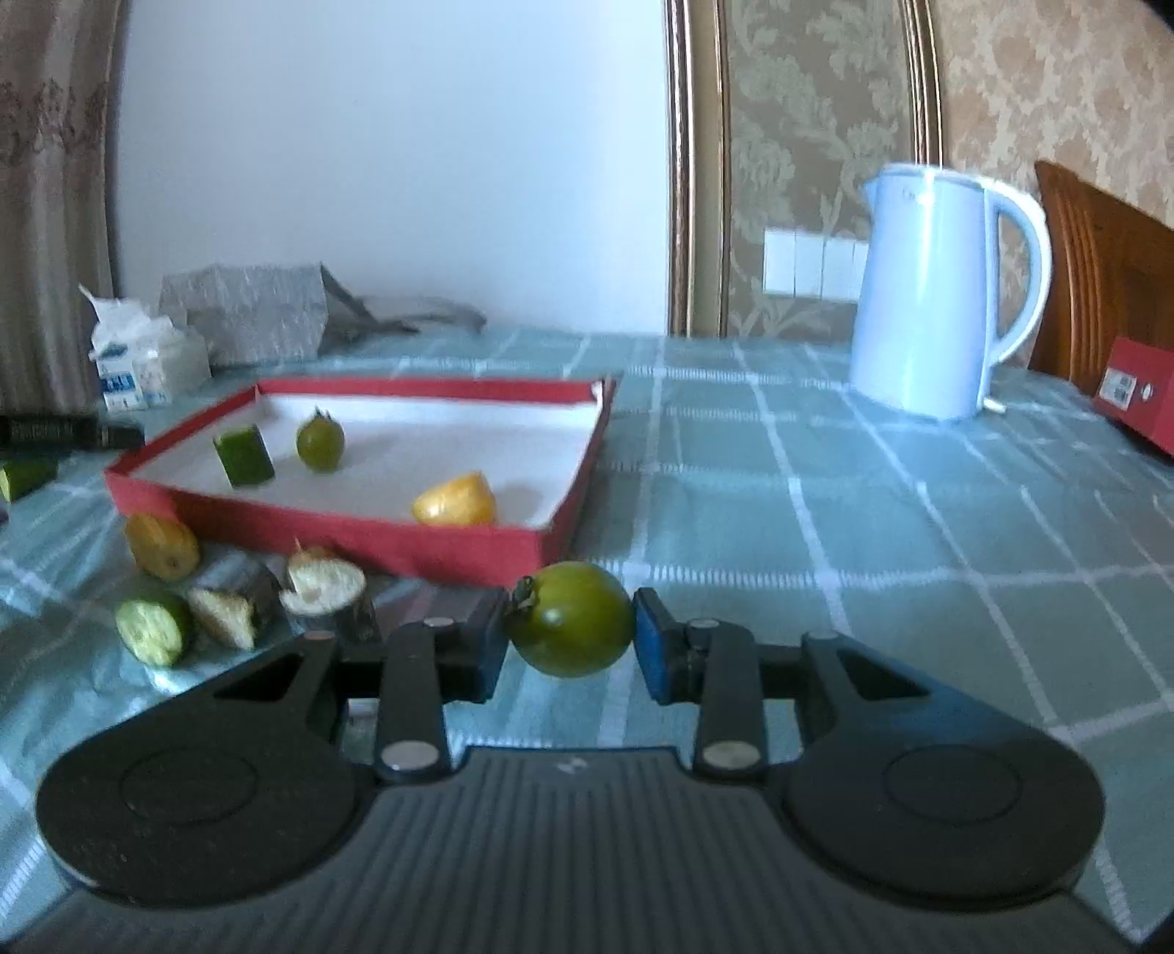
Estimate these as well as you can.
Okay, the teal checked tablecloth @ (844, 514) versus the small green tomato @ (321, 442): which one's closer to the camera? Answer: That's the teal checked tablecloth.
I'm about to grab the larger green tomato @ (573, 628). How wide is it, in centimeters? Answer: Approximately 2.7 centimeters.
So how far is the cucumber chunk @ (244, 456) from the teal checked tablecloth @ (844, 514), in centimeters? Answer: The distance is about 36.7 centimeters.
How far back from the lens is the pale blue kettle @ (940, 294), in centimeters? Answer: It's about 39.4 centimeters away.
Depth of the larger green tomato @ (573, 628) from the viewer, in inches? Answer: About 4.9 inches.
